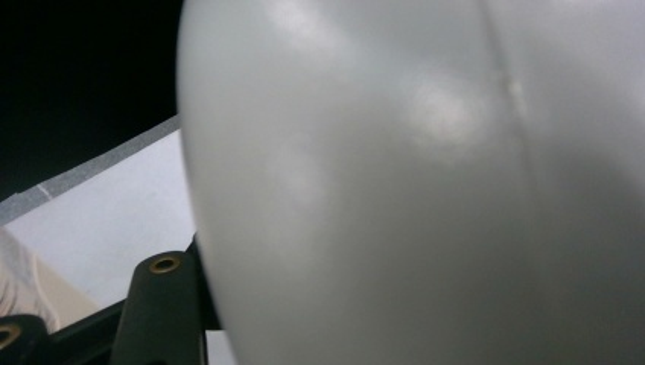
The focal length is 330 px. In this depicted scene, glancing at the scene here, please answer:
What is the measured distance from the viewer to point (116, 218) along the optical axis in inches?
14.91

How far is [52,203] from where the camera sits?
394mm

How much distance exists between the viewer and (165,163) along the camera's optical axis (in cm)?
44.1

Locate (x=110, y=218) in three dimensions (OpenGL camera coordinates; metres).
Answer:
(-0.244, -0.042, -0.379)

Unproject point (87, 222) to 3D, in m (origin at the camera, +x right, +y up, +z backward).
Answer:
(-0.268, -0.047, -0.374)

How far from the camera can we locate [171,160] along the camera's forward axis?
0.44 metres

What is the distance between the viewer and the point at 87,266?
0.34 m

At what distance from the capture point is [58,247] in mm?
353

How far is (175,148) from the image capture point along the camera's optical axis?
1.516 feet

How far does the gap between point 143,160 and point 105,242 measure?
0.424 feet

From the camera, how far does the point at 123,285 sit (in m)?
0.32

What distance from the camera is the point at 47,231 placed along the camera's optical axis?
1.201 ft

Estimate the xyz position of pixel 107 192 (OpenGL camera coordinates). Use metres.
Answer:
(-0.265, -0.013, -0.405)
